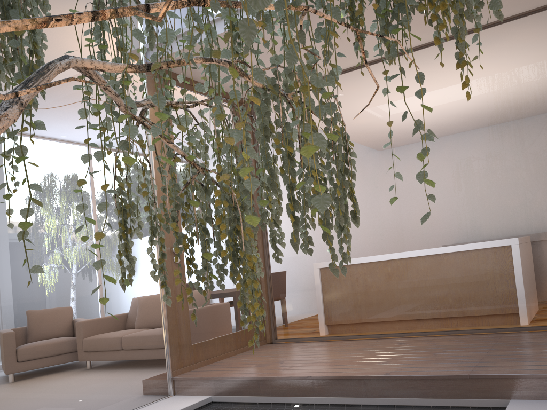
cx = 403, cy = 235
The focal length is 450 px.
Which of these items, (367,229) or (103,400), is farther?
(367,229)

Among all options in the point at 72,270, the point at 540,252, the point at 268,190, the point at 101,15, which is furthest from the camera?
the point at 540,252

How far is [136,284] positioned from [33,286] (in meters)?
0.65

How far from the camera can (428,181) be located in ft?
3.25

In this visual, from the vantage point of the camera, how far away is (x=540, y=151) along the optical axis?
3.44 metres

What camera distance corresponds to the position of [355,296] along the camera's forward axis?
13.4 ft

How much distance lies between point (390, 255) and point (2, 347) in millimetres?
2605

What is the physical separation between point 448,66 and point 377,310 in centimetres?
216

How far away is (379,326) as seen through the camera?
400 cm

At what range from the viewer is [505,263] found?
356 cm

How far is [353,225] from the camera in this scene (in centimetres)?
409

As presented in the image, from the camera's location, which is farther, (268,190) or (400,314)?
(400,314)

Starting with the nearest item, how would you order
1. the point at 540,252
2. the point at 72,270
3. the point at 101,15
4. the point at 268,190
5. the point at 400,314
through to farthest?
the point at 101,15
the point at 268,190
the point at 72,270
the point at 540,252
the point at 400,314

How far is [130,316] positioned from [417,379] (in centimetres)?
211

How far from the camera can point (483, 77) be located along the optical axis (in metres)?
3.62

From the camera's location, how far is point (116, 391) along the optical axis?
3030mm

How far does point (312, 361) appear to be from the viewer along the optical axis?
3.35 meters

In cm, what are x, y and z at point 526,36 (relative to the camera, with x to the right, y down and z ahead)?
(96, -154, 348)

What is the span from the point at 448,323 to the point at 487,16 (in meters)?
2.45

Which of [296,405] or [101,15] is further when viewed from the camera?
[296,405]

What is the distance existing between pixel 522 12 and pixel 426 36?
0.76m

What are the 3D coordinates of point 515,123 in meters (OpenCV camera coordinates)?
(0.89, -0.88, 3.52)

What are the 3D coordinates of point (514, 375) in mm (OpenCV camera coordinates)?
(630, 750, 2411)
